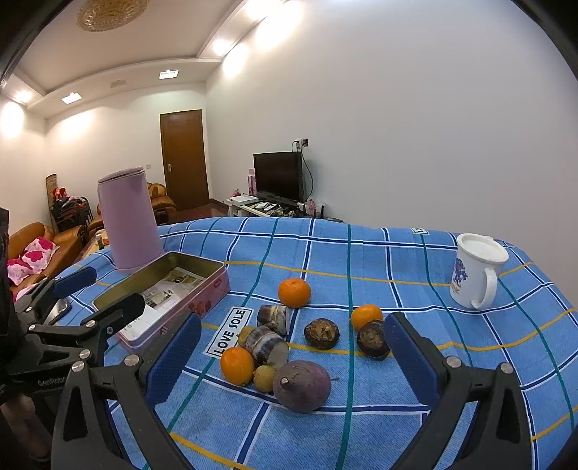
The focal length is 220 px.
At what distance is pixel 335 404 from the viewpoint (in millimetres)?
169

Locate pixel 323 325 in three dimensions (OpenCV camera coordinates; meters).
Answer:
(0.038, 0.089, 0.247)

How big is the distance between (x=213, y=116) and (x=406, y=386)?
4307 millimetres

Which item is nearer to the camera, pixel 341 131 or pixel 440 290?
pixel 440 290

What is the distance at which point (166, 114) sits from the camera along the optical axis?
3205mm

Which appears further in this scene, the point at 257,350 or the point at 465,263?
the point at 465,263

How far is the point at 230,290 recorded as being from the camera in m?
0.353

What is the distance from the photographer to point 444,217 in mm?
1038

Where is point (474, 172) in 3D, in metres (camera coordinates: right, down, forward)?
(0.949, -0.395, 0.805)

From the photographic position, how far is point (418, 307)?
0.280 m

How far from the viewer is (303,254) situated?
41.6 centimetres

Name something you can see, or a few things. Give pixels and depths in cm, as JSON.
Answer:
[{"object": "purple round fruit", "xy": [302, 386], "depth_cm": 15.1}, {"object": "white mug", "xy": [475, 277], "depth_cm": 24.0}]

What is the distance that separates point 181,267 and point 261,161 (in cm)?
200.0

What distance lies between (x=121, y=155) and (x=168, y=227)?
13.365 ft

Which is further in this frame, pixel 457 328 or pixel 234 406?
pixel 457 328

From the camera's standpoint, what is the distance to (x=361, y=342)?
0.221 m

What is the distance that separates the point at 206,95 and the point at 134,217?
4474 mm

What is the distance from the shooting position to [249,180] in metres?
2.547
